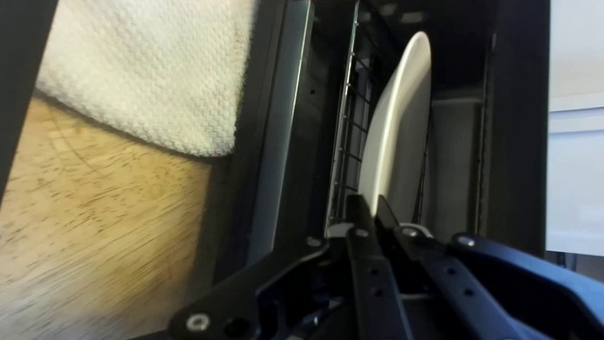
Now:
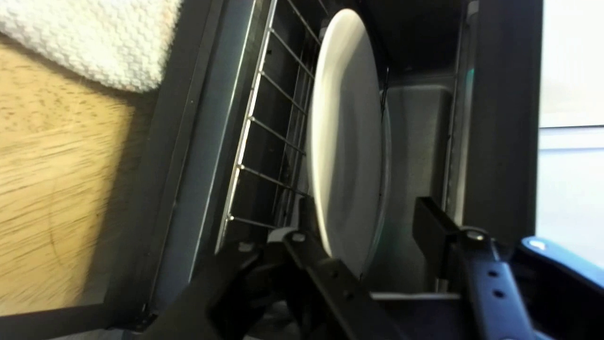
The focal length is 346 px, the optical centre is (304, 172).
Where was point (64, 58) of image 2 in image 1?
[172, 144]
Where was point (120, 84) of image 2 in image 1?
[207, 153]
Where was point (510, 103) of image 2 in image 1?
[521, 159]
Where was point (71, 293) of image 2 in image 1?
hidden
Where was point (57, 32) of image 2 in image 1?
[167, 128]
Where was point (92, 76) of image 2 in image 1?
[189, 152]
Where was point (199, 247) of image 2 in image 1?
hidden
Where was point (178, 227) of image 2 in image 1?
[257, 258]
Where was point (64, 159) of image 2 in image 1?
[174, 214]
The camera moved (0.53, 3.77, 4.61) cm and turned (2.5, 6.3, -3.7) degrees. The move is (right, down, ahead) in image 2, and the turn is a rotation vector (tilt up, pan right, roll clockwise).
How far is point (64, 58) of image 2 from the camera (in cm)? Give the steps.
Match in image 1: (172, 144)
Lens distortion: small
Without the rotation = (172, 144) rotated by (-2.5, -6.3, 3.7) degrees = (129, 148)
Shift in y = 148 − 58 = 90 px
Pixels from centre = 148 − 172 = -24 px
Depth = (focal length × move down − pixels from centre × move ahead) / shift = (346 × 3.77 − (-24) × 4.61) / 90 = (1304.42 − (-110.64)) / 90 = 1415.06 / 90 = 15.7 cm
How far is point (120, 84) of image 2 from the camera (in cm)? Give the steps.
Match in image 1: (207, 153)
Lens distortion: small
Without the rotation = (207, 153) rotated by (-2.5, -6.3, 3.7) degrees = (166, 160)
Shift in y = 160 − 84 = 76 px
Pixels from centre = 160 − 172 = -12 px
Depth = (focal length × move down − pixels from centre × move ahead) / shift = (346 × 3.77 − (-12) × 4.61) / 76 = (1304.42 − (-55.32)) / 76 = 1359.74 / 76 = 17.9 cm
